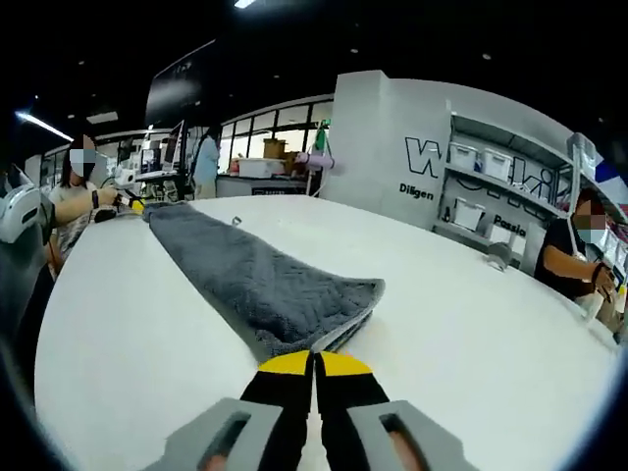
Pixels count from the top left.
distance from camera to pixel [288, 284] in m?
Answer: 0.26 metres
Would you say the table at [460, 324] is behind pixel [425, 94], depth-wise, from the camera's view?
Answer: nope
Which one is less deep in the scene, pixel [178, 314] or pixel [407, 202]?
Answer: pixel [178, 314]
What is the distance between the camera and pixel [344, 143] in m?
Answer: 2.60 metres
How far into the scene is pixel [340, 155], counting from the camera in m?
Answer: 2.68 metres
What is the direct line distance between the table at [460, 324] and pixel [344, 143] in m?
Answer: 2.87 metres
